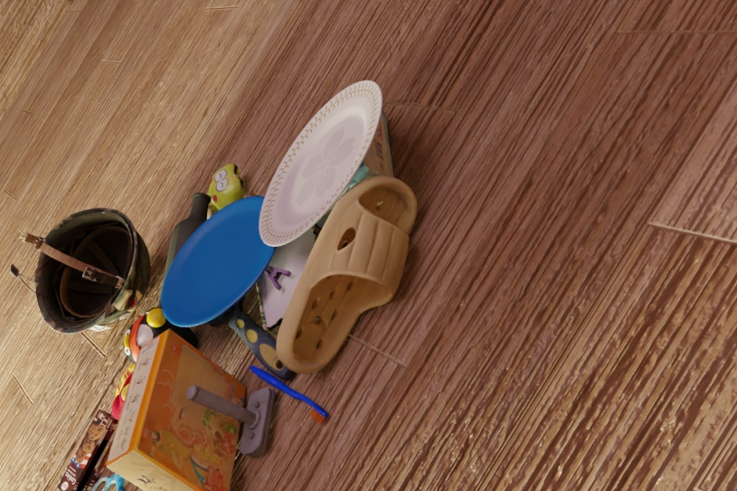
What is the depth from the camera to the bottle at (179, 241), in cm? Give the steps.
Opposite edges: (209, 196), (163, 275)
Physical size parallel to the image plane ≈ 14.5 cm
Size in the image = √((209 − 163)² + (275 − 196)²) = 91 px
Focal length ≈ 830 px
Depth = focal length × physical size ÷ size in the image = 830 × 14.5 ÷ 91 = 132.3 cm
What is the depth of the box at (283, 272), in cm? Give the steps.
Opposite edges: (308, 229), (266, 329)
Physical size parallel to the image plane ≈ 14.8 cm
Size in the image = √((308 − 266)² + (329 − 229)²) = 108 px
Depth = focal length × physical size ÷ size in the image = 830 × 14.8 ÷ 108 = 113.7 cm
